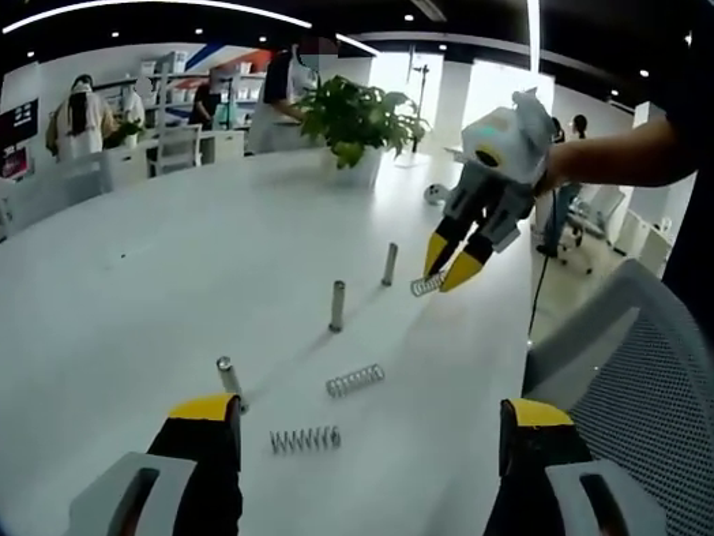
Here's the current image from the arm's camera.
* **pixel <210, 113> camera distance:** 2880 millimetres
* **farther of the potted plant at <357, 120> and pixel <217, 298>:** The potted plant at <357, 120>
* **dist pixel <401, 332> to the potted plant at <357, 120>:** 604 millimetres
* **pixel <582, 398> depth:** 185 millimetres
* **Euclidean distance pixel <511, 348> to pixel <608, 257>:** 4455 millimetres
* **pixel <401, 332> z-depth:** 305 millimetres
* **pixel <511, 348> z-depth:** 288 millimetres
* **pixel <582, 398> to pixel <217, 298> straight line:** 408 millimetres
